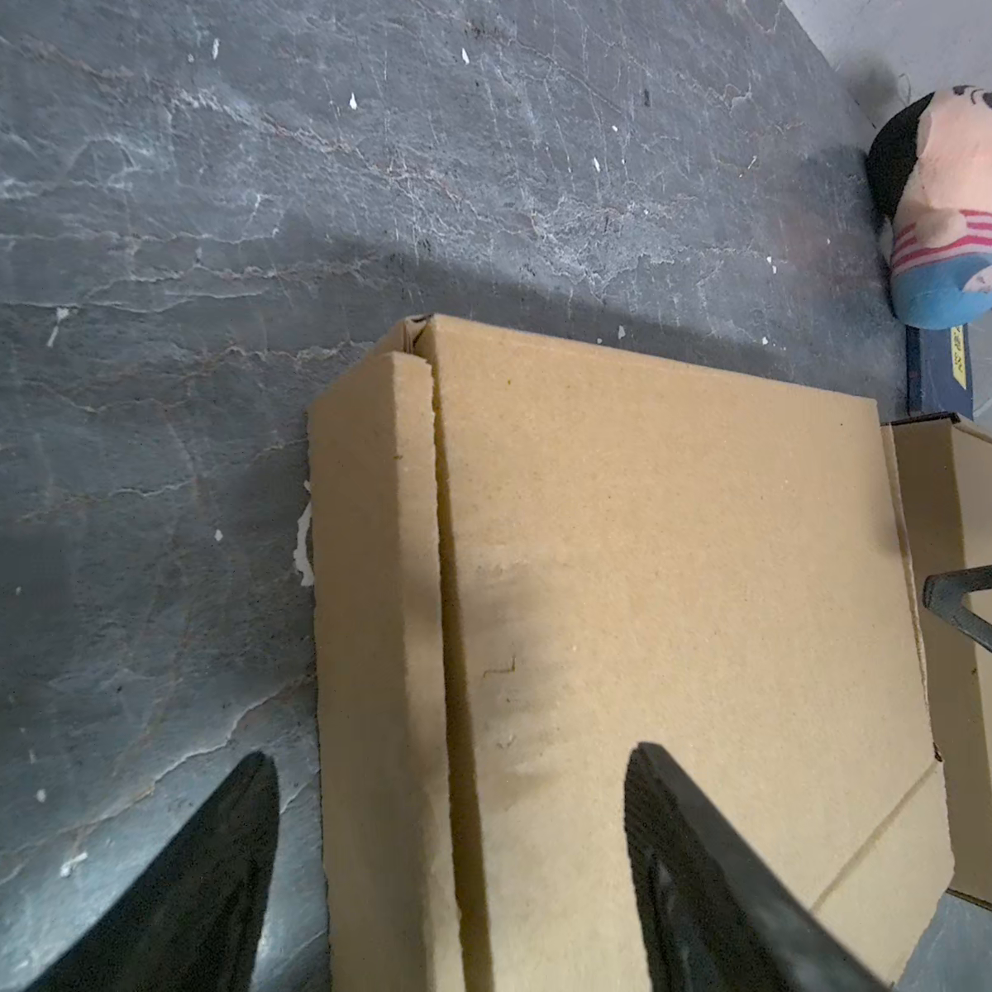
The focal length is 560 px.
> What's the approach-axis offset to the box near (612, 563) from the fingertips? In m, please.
0.052 m
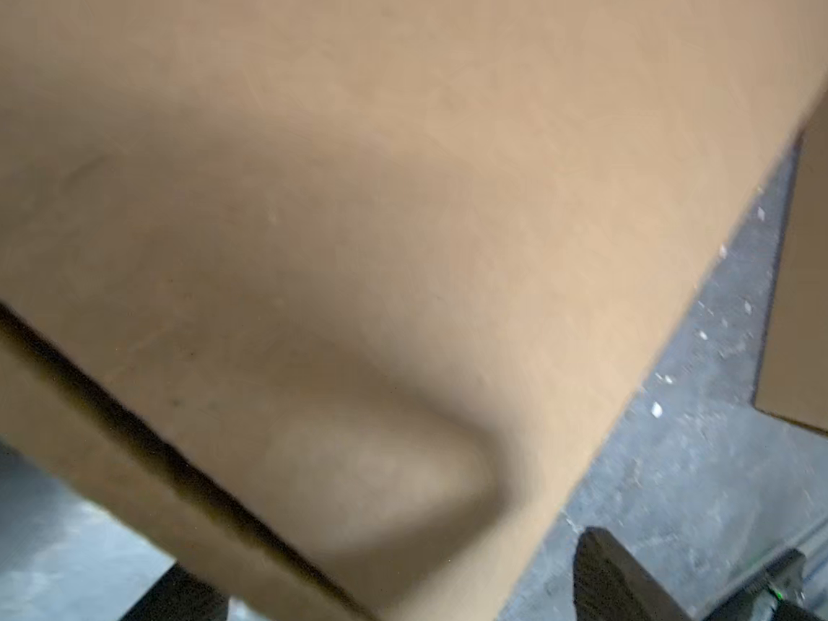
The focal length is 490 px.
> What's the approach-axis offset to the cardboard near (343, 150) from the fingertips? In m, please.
0.019 m
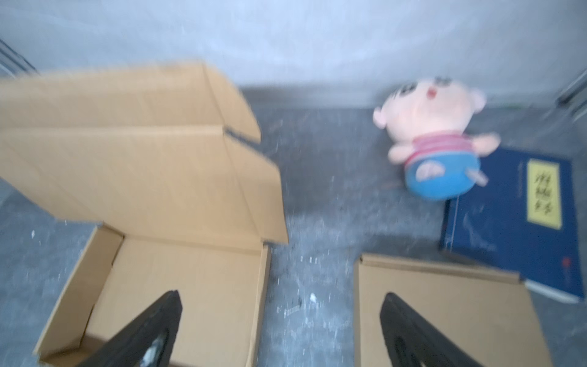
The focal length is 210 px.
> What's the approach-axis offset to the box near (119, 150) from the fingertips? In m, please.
0.121 m
